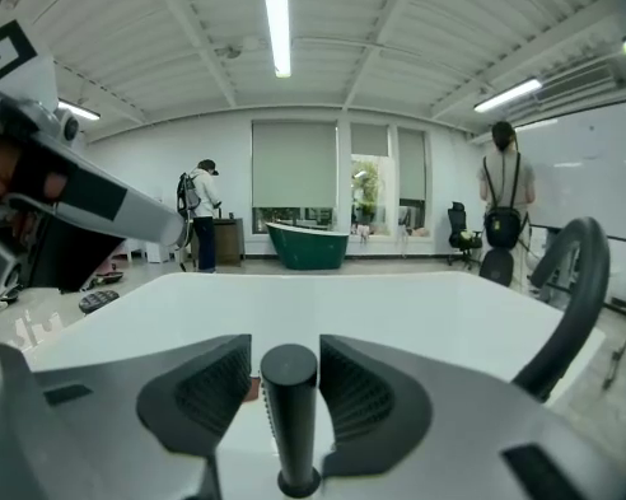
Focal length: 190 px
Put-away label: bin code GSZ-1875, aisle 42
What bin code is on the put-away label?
GSZ-1875
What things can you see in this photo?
A white table, gripper jaws, a green bathtub, two people, windows with blinds, an office chair and ceiling lights.
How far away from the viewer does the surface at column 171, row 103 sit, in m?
2.23 meters
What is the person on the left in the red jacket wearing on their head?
A dark cap, but the top is white, not red.
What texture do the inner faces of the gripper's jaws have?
A fine ridged or grid-like texture.
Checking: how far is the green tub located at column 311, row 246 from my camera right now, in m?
2.64 meters
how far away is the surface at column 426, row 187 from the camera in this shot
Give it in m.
3.47 meters
